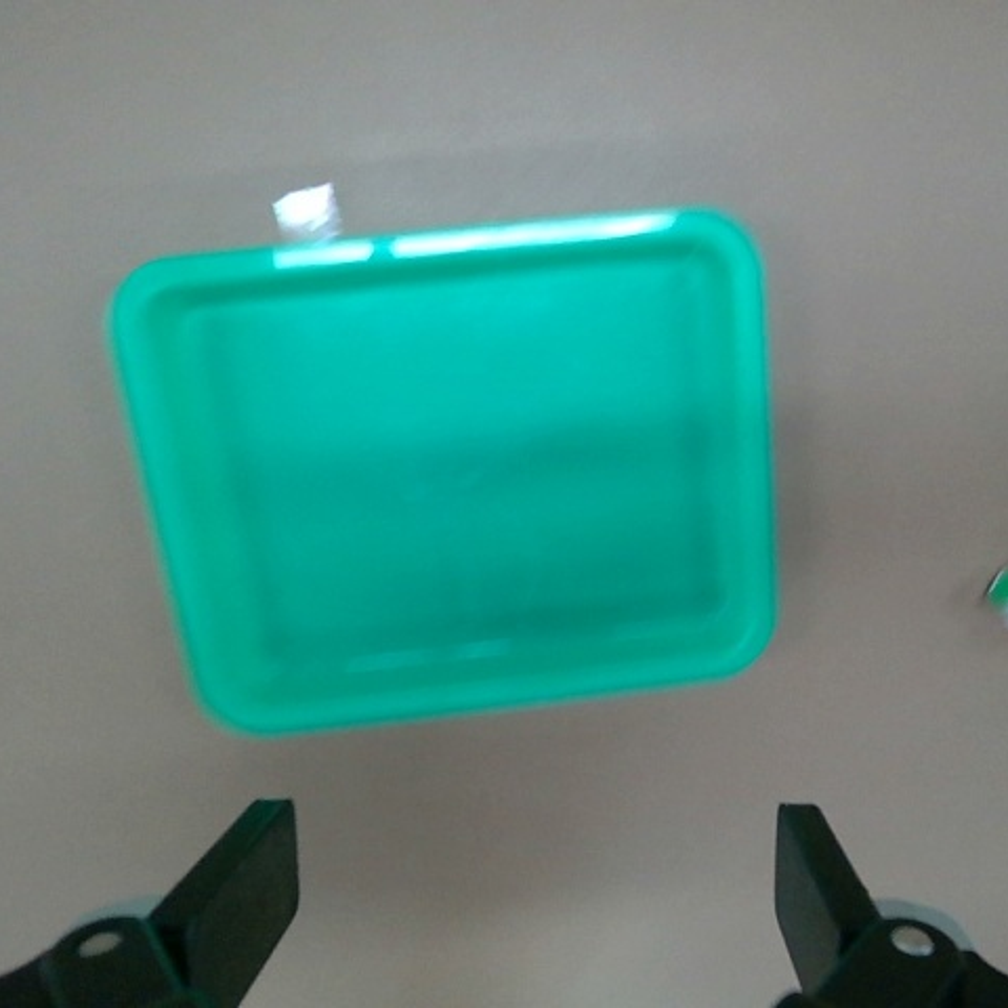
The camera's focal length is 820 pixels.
To pick up the green tray, how wide is it across? Use millimeters. Reply in plain English.
The green tray is approximately 330 millimeters in width.
How far away does the green tray sit from the point where this was shot? Use millimeters. Reply in plain English.
The distance from the camera to the green tray is 465 millimeters.
